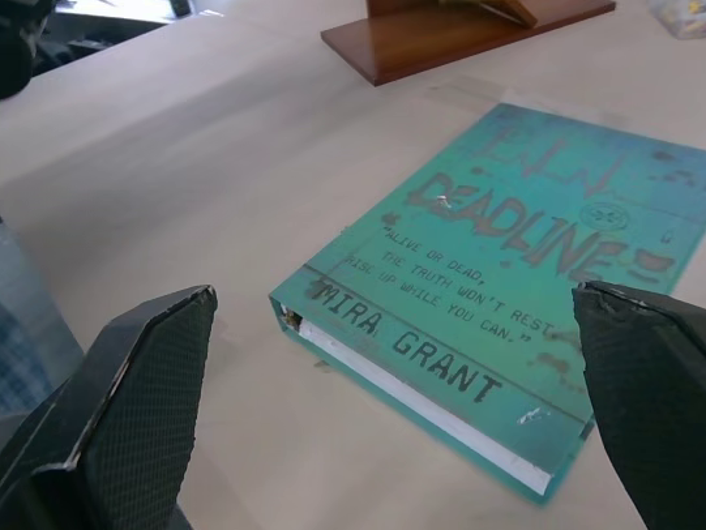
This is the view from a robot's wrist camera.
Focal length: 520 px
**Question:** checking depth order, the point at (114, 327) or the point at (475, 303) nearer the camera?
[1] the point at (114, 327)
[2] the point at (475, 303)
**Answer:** [1]

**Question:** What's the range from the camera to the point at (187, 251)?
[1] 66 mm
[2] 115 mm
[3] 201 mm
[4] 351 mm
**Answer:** [4]

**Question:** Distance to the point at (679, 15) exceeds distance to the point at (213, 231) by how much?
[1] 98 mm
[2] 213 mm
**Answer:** [1]

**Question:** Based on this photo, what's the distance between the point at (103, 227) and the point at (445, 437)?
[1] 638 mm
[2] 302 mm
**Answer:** [2]

